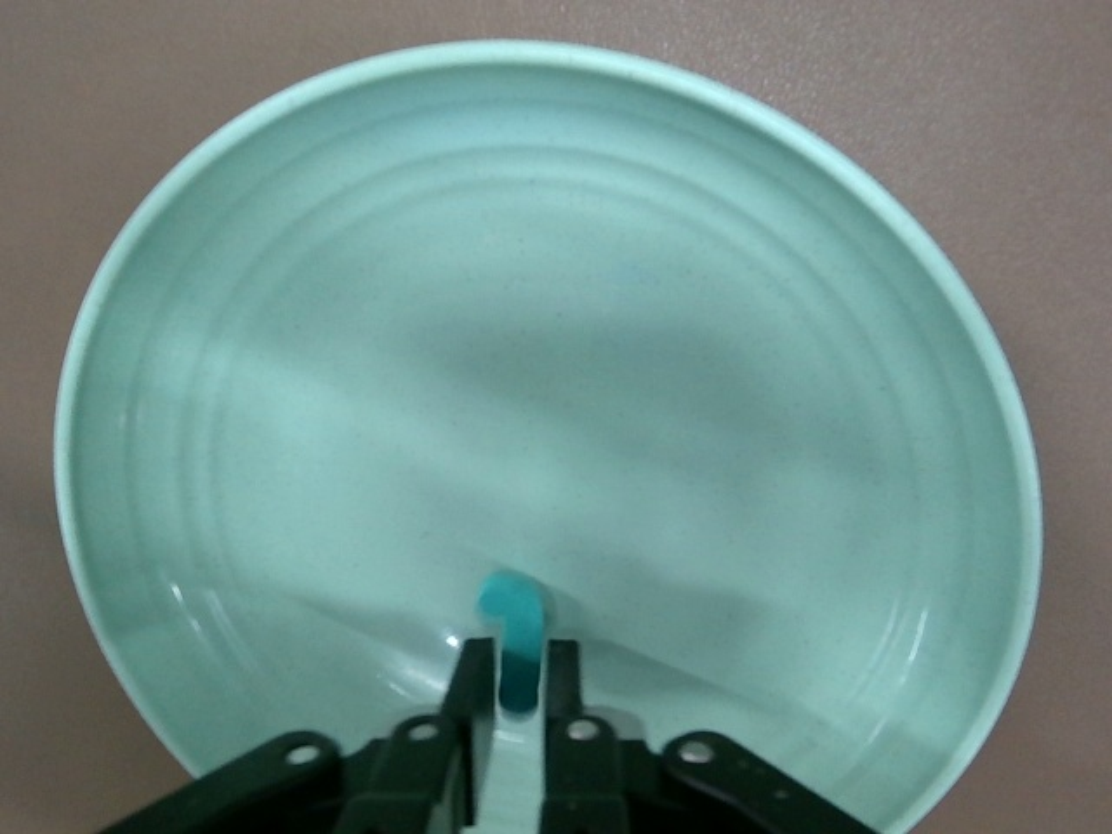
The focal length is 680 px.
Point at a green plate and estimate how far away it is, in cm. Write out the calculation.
Location: (546, 311)
Edges: (62, 382), (1033, 463)
Size in pixels = sqrt((1033 - 62)^2 + (463 - 382)^2) = 974 px
Actual size: about 18.0 cm
Distance = focal length * actual size / size in pixels = 680 * 18.0 / 974 = 12.6 cm
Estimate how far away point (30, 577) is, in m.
0.18
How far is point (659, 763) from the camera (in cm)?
11.1
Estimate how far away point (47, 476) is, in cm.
17.0
